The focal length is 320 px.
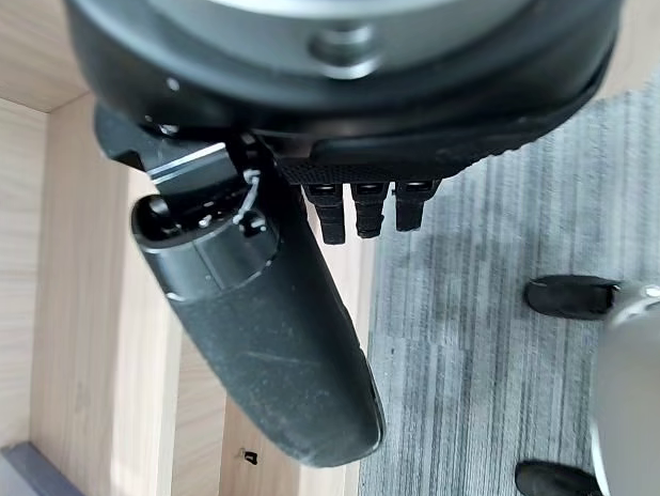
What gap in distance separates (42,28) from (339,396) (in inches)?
16.11

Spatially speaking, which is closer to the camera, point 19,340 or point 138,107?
point 138,107

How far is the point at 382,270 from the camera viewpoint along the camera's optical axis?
2.278 ft

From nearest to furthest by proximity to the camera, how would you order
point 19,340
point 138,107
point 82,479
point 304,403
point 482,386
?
1. point 138,107
2. point 304,403
3. point 82,479
4. point 19,340
5. point 482,386

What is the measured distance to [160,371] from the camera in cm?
30.4

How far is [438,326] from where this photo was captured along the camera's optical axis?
2.067 feet

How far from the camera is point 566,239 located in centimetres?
54.8

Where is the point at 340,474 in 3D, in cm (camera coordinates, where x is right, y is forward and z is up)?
(2.1, 63.4, -45.5)

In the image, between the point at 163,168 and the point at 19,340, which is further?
the point at 19,340

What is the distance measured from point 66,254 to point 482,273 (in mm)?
650

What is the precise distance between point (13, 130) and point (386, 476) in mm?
859

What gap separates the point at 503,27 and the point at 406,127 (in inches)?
0.69

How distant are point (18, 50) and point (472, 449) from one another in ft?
2.802

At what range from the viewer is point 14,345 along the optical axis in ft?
1.493

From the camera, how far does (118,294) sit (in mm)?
352

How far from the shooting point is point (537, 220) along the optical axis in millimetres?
571

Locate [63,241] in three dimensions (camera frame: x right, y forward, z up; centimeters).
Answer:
(-34.4, 42.4, 0.8)

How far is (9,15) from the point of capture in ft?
0.912

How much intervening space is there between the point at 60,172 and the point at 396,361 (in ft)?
2.103

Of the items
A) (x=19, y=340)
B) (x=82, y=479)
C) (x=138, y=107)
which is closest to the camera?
(x=138, y=107)

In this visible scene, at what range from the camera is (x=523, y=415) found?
0.556 meters

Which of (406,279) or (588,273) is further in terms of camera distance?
(406,279)

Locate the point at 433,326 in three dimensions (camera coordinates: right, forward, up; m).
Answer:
(0.205, 0.634, -0.157)
